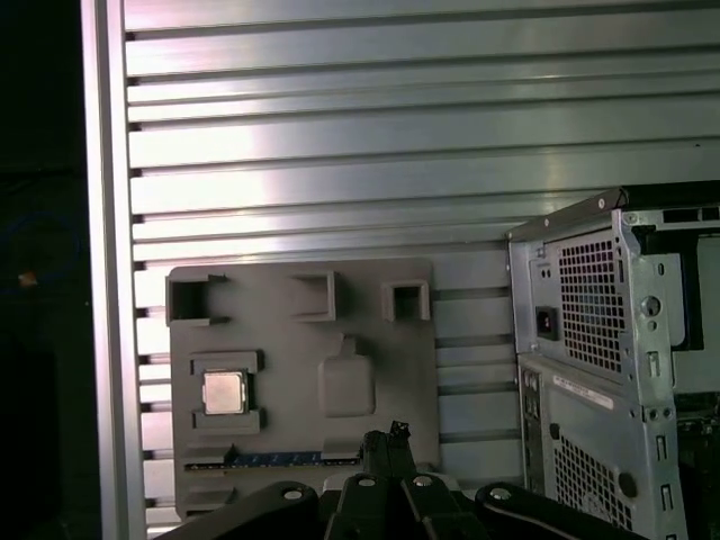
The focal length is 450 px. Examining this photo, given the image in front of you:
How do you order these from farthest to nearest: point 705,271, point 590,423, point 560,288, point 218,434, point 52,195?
1. point 52,195
2. point 218,434
3. point 560,288
4. point 590,423
5. point 705,271

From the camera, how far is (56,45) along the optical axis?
126.8 centimetres

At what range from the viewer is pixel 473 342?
0.378 meters

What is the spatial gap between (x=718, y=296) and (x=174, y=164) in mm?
389

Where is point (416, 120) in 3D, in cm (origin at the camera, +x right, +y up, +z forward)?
(5.0, 13.3, 38.2)

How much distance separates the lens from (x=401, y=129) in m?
0.382

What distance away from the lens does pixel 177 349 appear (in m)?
0.371

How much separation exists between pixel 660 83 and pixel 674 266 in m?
0.265

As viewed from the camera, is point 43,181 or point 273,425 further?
point 43,181

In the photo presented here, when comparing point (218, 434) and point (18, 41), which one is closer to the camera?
point (218, 434)

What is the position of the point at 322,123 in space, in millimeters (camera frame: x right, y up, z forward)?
(-31, 132, 383)

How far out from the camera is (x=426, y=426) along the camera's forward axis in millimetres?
368

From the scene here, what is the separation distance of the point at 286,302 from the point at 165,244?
0.383 feet

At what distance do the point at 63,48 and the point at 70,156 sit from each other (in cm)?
31.6

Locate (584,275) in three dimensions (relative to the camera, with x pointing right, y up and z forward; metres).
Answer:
(0.141, 0.001, 0.277)

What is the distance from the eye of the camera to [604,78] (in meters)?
0.382

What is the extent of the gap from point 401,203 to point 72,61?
135.2 centimetres

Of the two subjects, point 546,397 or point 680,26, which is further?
point 680,26

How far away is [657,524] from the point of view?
199 mm

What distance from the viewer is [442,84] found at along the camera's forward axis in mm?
383

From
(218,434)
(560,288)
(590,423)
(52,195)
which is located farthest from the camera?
(52,195)

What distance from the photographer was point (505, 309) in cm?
37.6

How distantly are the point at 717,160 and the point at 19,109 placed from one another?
159.8 centimetres
